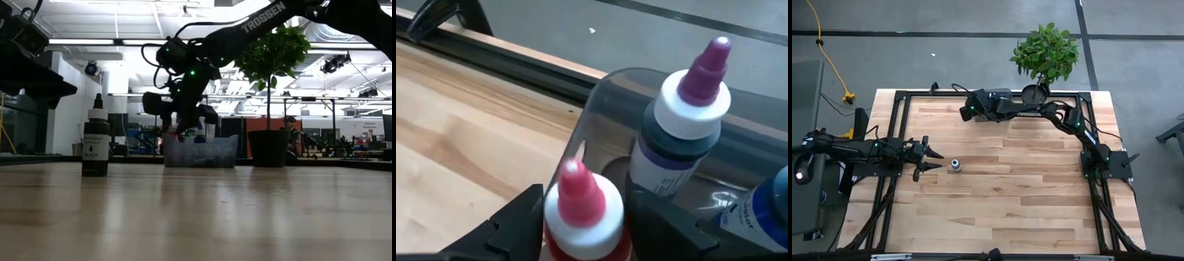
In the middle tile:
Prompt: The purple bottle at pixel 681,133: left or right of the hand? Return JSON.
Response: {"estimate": "right"}

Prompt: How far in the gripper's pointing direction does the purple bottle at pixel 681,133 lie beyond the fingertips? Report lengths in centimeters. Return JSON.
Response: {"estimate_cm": 1.2}

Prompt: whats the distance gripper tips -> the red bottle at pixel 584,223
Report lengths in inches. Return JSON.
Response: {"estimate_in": 1.0}

